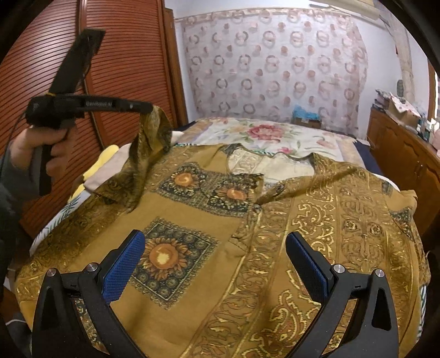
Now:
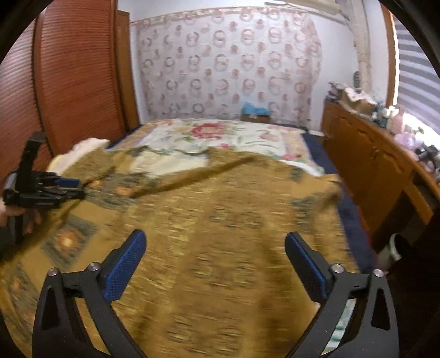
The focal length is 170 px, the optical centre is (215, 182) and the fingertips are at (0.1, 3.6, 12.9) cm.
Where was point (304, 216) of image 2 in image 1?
[407, 226]
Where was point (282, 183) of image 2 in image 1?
[379, 195]
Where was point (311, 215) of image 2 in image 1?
[410, 226]
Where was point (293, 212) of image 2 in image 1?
[395, 223]
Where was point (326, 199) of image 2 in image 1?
[413, 213]
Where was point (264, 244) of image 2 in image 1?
[385, 251]
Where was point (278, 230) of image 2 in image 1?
[393, 238]
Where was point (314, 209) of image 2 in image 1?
[410, 221]
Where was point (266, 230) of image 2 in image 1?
[385, 239]
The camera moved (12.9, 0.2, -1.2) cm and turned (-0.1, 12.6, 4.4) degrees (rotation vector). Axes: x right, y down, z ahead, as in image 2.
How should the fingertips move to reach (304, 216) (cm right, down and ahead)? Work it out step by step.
Match in image 1: (407, 226)
Lens distortion: too large to triangulate
Depth ≈ 17.5 cm
Right of the camera ≈ 10.2 cm
Down from the camera ≈ 3.8 cm
Offset = (right, down, depth) − fingertips = (10.2, 3.8, 17.5) − (0.1, 3.6, 12.9) = (10.1, 0.2, 4.6) cm
If I closed now, would that point be between the fingertips? no
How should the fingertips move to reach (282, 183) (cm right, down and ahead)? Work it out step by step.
Match in image 1: (379, 195)
Lens distortion: too large to triangulate
Depth ≈ 25.4 cm
Right of the camera ≈ 10.5 cm
Down from the camera ≈ 0.1 cm
Offset = (right, down, depth) − fingertips = (10.5, 0.1, 25.4) − (0.1, 3.6, 12.9) = (10.4, -3.5, 12.5) cm
If I closed now, would that point be between the fingertips? no
